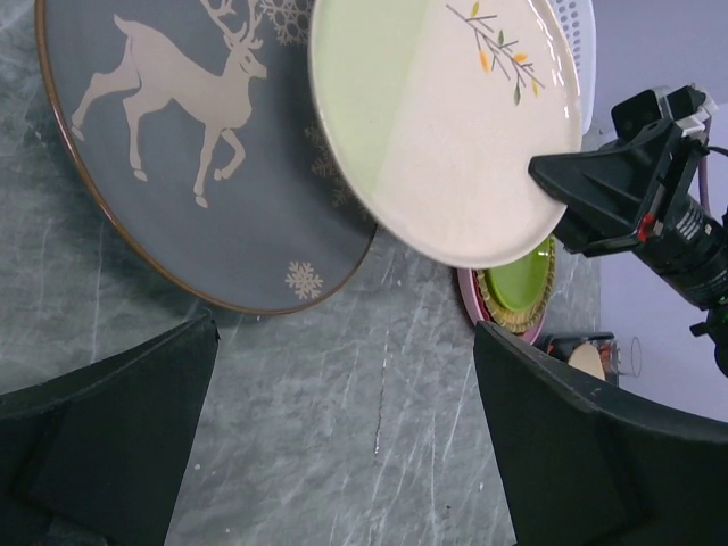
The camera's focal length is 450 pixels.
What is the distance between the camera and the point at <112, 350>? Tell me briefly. Around 8.4 inches.
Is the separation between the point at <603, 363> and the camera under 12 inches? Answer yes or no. no
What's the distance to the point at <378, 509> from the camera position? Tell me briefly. About 13.6 inches from the camera.
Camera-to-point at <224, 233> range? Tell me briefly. It's roughly 8.7 inches from the lens.
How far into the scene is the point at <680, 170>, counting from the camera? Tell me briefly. Somewhere near 12.2 inches.
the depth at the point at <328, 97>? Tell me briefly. Approximately 8.8 inches.
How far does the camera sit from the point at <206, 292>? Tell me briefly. Close to 7.8 inches.
